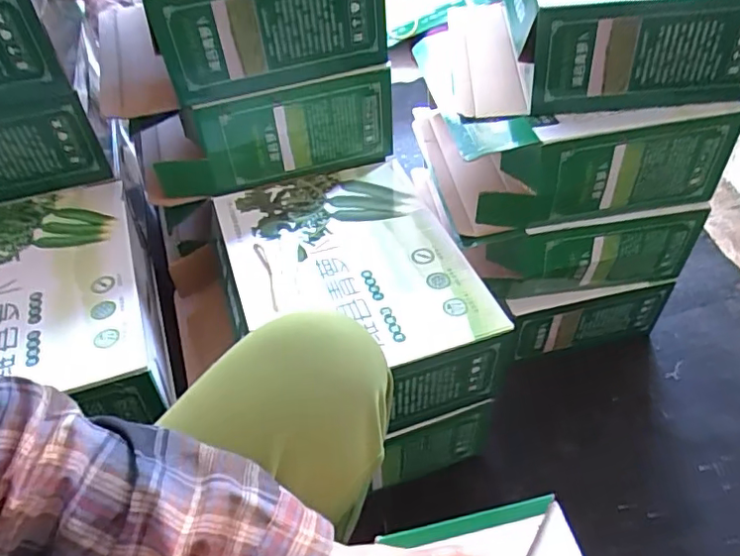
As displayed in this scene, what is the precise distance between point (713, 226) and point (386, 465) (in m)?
0.90

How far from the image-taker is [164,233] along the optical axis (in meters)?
0.86

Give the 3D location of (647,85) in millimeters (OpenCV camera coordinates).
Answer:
(338, -234, 686)

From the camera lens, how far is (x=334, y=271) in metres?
0.70

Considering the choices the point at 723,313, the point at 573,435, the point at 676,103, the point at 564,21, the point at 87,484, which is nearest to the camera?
the point at 87,484

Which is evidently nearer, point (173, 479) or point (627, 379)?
point (173, 479)

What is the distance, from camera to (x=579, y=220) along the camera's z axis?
0.77 metres

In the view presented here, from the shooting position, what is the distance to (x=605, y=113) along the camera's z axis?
2.343 ft

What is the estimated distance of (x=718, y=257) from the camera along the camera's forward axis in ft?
3.62

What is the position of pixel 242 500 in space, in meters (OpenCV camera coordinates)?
(-0.075, 0.131, 0.338)

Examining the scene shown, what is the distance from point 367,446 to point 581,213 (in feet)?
1.62

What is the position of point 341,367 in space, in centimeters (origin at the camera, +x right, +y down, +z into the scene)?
(-2.1, 6.5, 41.4)

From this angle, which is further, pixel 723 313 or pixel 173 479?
pixel 723 313

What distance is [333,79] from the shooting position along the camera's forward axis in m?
0.74

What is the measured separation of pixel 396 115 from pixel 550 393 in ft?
2.94

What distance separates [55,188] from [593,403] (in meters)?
0.84

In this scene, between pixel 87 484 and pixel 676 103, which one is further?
pixel 676 103

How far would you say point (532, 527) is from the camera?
1.358ft

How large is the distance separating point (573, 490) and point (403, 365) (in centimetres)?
36.6

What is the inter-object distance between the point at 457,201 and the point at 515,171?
208 mm

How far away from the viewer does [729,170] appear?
126.0cm

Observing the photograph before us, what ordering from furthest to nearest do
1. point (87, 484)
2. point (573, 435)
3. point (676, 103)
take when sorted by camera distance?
point (573, 435)
point (676, 103)
point (87, 484)

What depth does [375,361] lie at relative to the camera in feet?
1.39
